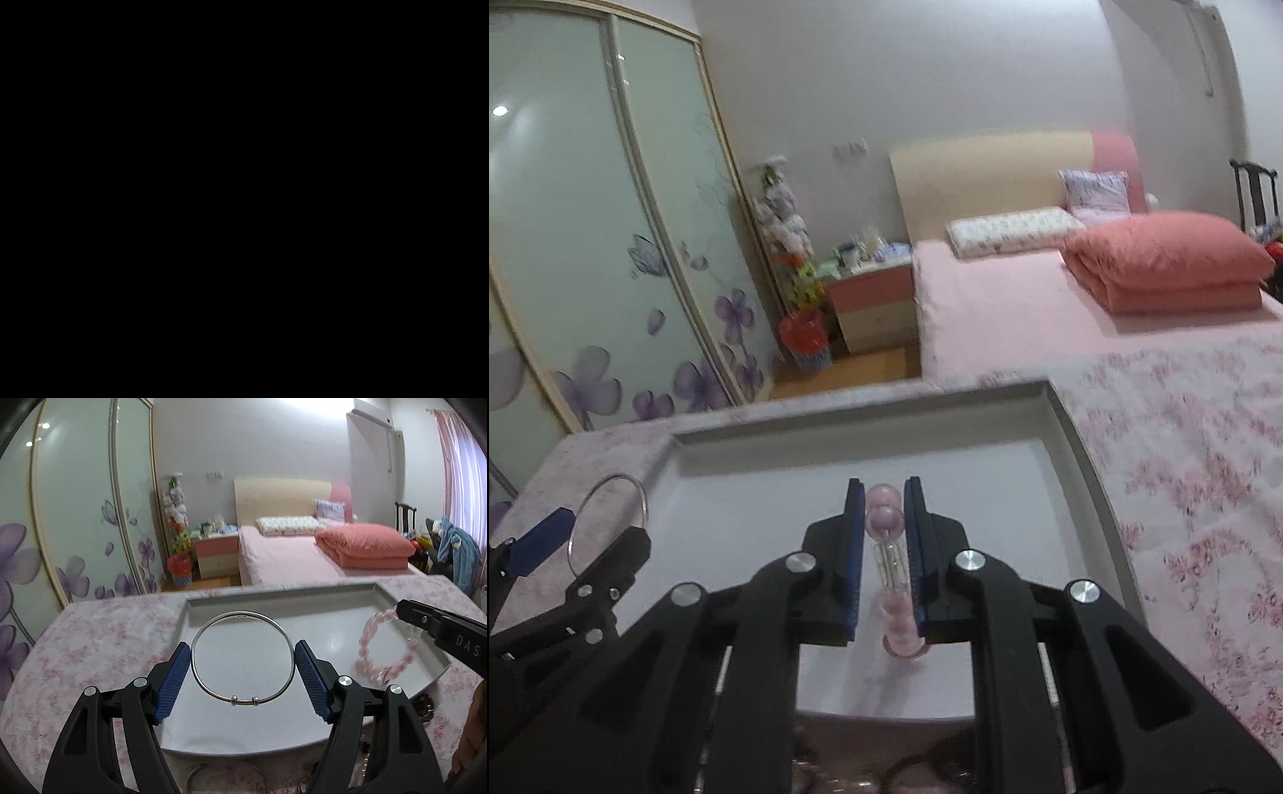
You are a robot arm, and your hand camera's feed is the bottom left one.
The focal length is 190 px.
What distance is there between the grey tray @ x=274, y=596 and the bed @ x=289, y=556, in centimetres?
108.3 cm

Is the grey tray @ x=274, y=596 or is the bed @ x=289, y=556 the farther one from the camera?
the bed

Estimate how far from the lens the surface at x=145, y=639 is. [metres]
0.249 m

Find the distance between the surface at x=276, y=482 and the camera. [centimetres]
182.3 cm

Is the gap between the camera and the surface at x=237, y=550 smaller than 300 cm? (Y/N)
Y

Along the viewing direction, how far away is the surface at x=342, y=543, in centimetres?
106.7 cm

